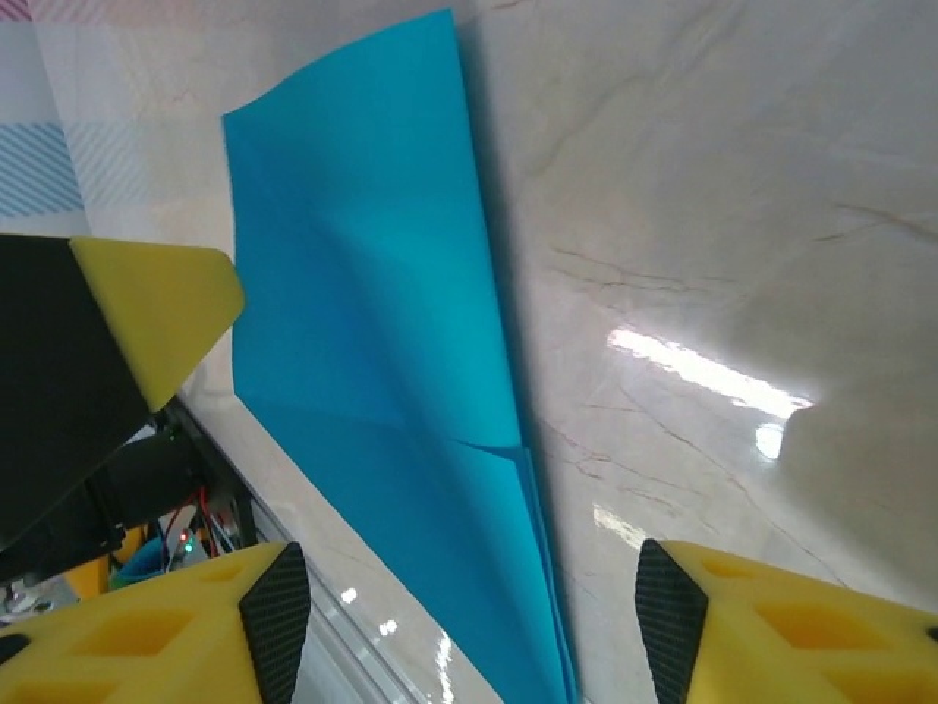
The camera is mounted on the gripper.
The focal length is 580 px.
<question>Under 200 mm from my fingertips to the plane at (381, 367)? Reply YES or NO.</question>
<answer>YES</answer>
